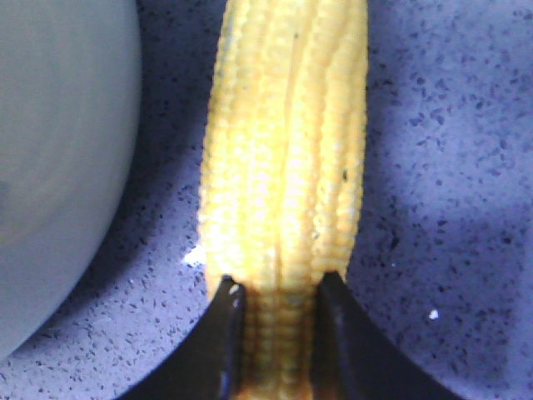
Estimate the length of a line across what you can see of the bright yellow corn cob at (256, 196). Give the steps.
Physical span ≈ 4.4 cm
Opposite edges: (200, 194), (359, 202)
Apparent span = √((359 − 200)² + (202 − 194)²) = 159 px
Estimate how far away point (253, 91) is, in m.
0.105
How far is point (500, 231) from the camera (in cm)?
13.8
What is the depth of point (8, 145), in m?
0.103
